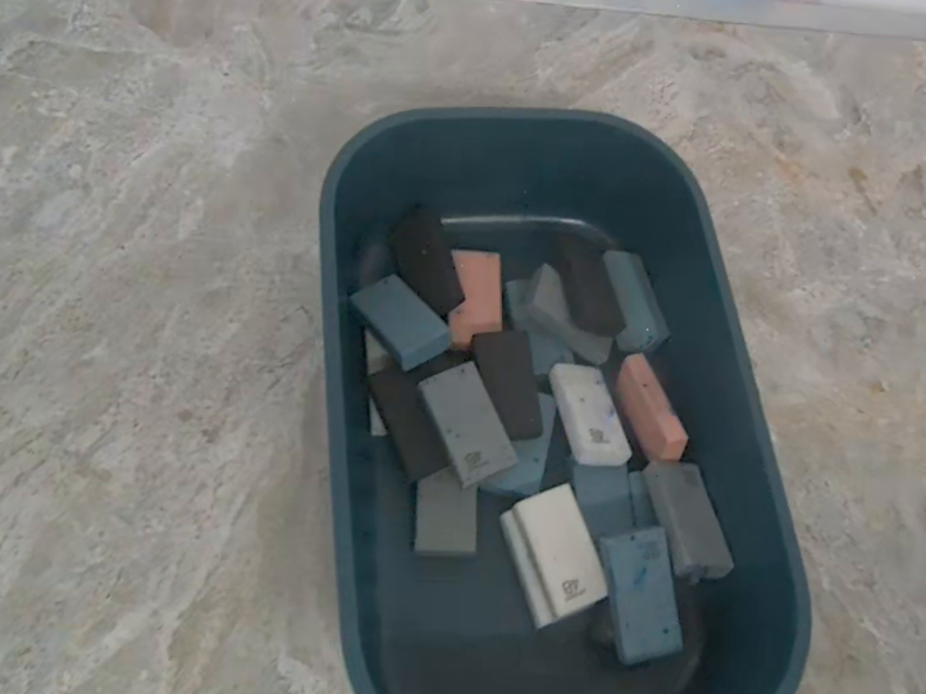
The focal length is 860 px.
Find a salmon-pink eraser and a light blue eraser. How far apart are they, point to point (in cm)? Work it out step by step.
Salmon-pink eraser: pixel (649, 415), depth ≈ 36.6 cm
Light blue eraser: pixel (624, 266), depth ≈ 40.5 cm
Difference in the image plane ≈ 6.1 cm
Depth difference = 40.5 − 36.6 = 3.9 cm
Distance = √(difference in the image plane² + depth difference²) = √(6.1² + 3.9²) = 7.2 cm
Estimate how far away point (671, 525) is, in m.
0.342
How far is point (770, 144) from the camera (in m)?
0.487
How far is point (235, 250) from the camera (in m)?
0.391
